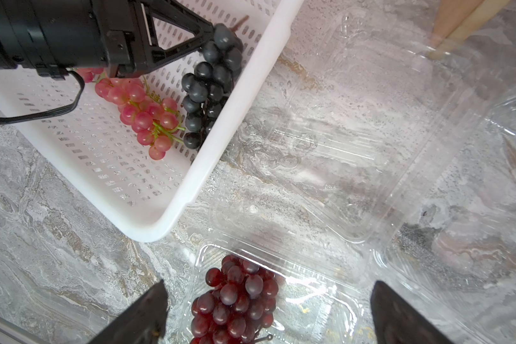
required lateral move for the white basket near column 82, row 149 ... left
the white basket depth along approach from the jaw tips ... 15.2 cm
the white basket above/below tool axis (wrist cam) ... up: 0.6 cm
